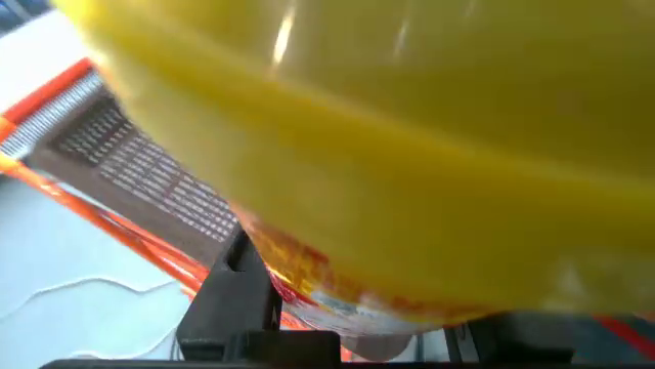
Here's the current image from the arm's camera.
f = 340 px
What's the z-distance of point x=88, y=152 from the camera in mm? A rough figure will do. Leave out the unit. 421
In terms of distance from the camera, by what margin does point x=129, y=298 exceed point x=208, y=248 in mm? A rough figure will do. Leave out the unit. 567
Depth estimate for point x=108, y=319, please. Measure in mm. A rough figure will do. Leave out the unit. 929
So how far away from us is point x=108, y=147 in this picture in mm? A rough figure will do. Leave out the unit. 440
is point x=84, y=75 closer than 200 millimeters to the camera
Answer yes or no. no
